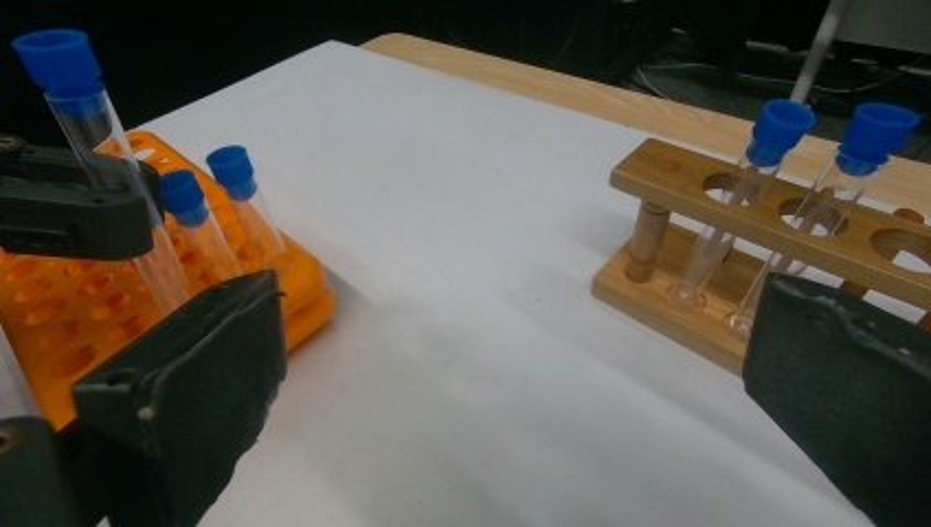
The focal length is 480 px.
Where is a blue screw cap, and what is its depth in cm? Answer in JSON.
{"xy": [183, 194], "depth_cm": 18.3}
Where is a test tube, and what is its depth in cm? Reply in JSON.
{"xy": [787, 119], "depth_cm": 16.2}
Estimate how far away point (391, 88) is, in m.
0.48
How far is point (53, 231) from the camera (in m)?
0.15
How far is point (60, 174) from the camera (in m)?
0.16
